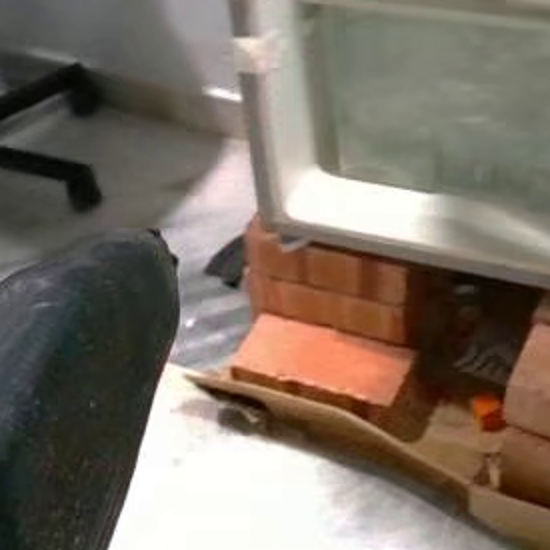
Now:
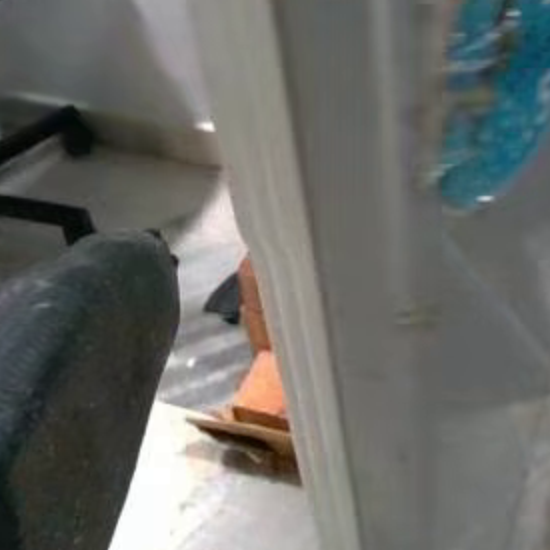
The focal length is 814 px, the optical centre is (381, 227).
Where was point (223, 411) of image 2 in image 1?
[221, 370]
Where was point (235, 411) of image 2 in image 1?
[233, 370]
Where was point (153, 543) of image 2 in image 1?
[146, 495]
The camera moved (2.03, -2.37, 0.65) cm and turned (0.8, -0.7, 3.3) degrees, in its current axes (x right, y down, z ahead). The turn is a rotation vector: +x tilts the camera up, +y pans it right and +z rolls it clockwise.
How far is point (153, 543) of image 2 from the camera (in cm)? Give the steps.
Same point in image 1: (146, 495)
Lens distortion: small
With the camera's turn undone = (146, 495) rotated by (-0.8, 0.7, -3.3) degrees = (172, 520)
Disparity in y = 520 − 543 = -23 px
Pixels from centre = 520 − 227 = 293 px
Depth = (focal length × move down − pixels from centre × move ahead) / disparity = (814 × (-2.37) − 293 × 0.65) / (-23) = (-1929.18 − 190.45) / (-23) = -2119.63 / (-23) = 92.2 cm
